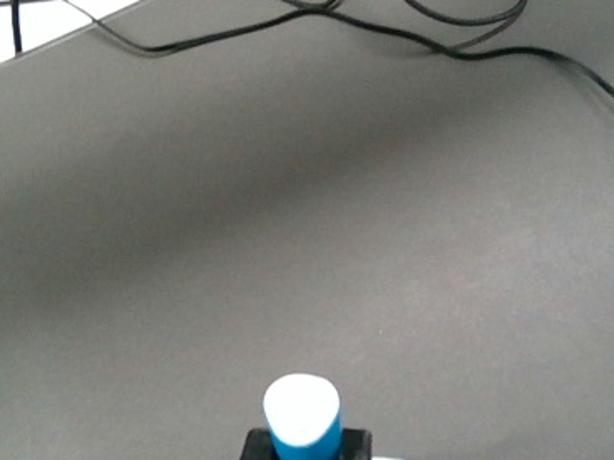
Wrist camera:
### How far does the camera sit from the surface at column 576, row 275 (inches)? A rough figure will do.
About 15 inches.

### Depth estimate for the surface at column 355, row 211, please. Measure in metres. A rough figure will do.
About 0.40 metres.

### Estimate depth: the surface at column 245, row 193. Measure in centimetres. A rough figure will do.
About 42 centimetres.

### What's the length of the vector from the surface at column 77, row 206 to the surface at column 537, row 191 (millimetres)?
About 295 millimetres.

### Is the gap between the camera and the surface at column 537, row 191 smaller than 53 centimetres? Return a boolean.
True

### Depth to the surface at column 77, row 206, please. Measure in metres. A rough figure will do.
About 0.43 metres.

